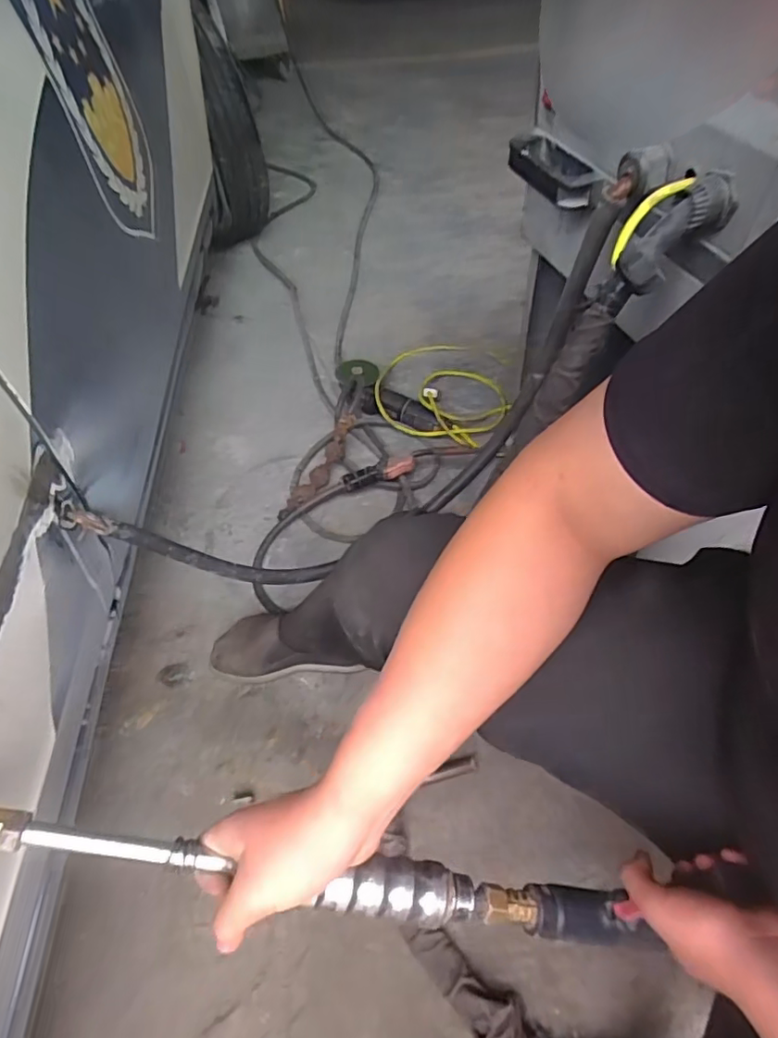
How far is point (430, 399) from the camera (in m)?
1.285
